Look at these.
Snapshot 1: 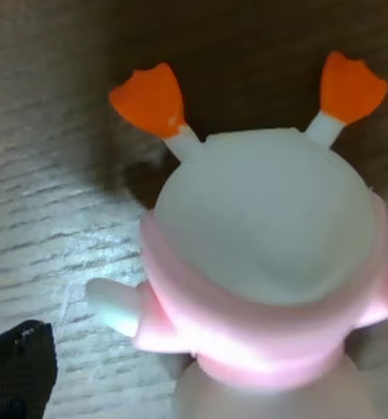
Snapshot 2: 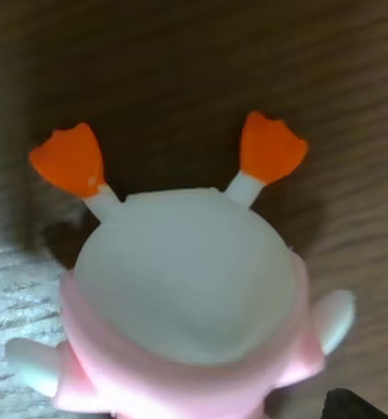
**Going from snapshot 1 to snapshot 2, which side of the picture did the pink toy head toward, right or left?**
left

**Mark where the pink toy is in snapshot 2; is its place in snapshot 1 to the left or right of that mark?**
right

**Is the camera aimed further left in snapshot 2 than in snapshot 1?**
no

